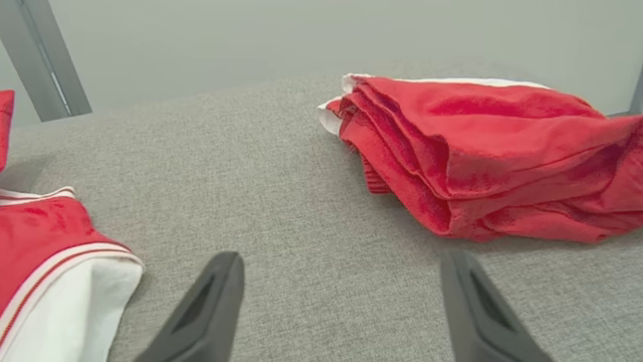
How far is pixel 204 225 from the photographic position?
0.269m

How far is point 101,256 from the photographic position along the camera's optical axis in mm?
215

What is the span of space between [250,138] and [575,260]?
22.1 cm

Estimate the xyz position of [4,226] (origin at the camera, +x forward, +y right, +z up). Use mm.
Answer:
(262, -172, -25)

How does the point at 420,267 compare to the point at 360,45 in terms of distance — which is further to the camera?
the point at 360,45

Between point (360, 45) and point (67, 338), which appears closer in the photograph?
point (67, 338)

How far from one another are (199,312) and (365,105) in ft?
0.658

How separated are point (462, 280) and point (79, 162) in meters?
0.318

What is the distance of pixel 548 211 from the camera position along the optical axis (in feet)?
0.760

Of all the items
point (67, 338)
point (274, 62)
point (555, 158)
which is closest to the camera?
point (67, 338)

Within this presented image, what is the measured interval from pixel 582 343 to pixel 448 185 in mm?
85

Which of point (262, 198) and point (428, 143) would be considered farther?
point (262, 198)

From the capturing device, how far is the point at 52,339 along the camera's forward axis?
181 millimetres

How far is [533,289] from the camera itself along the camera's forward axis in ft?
0.723

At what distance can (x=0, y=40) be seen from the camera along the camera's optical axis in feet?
2.172

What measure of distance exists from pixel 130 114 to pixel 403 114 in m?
0.273

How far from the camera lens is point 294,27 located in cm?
75.0

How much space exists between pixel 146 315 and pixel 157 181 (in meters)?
0.112

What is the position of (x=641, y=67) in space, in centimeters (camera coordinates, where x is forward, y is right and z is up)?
(91.8, 58.7, 20.7)

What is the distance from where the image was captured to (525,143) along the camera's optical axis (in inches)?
8.48

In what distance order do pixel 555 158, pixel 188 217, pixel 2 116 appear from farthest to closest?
pixel 2 116, pixel 188 217, pixel 555 158

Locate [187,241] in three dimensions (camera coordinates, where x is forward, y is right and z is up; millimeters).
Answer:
(258, -71, -33)

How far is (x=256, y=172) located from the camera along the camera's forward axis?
0.311 meters
